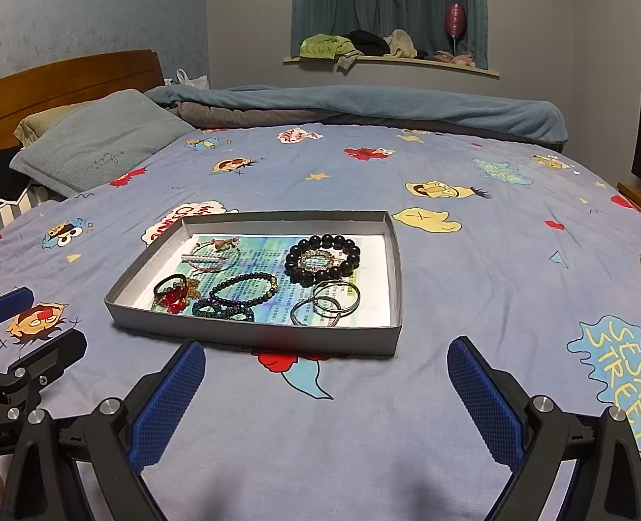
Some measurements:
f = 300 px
The range from the camera to point (x=495, y=333) is 232 mm.
The distance separating point (x=495, y=333) and point (x=505, y=100) is roughly 1130 mm.
The distance from point (x=375, y=374) to point (x=325, y=130) is 936 mm.
Relative to the camera, point (x=434, y=188) sits at a depth of 519 mm.
Looking through the camera, point (x=549, y=225) is about 386 mm away.
